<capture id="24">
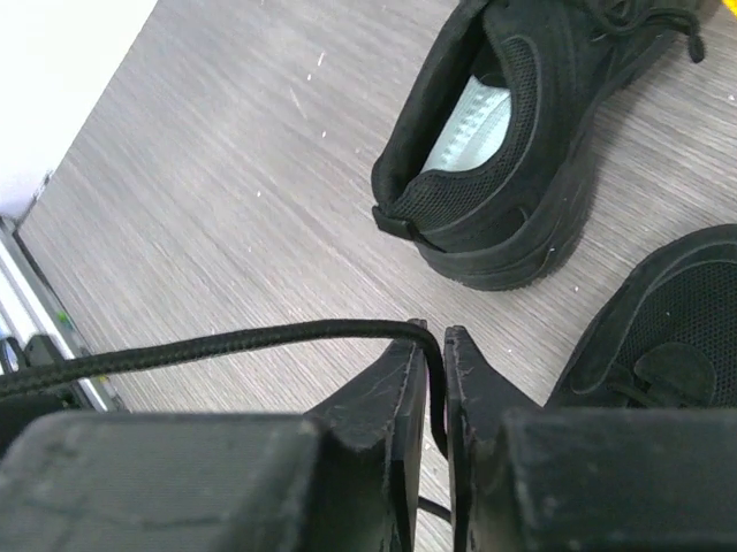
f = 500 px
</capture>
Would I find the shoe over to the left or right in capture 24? right
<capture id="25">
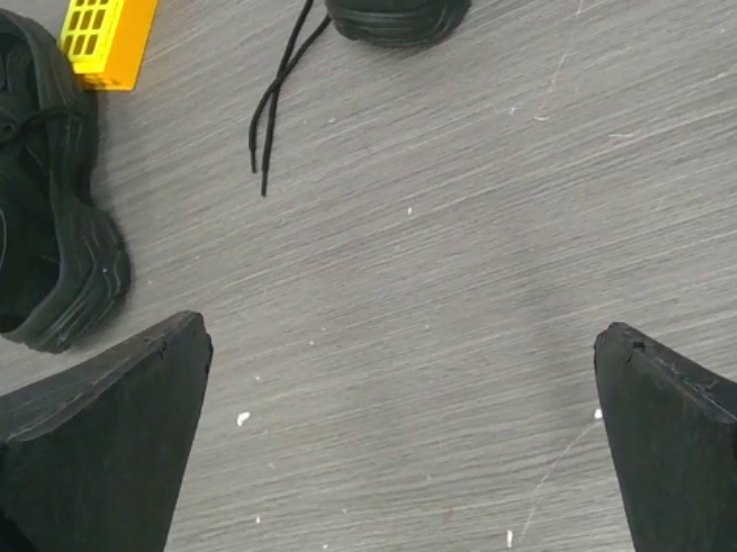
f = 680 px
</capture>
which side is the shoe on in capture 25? left
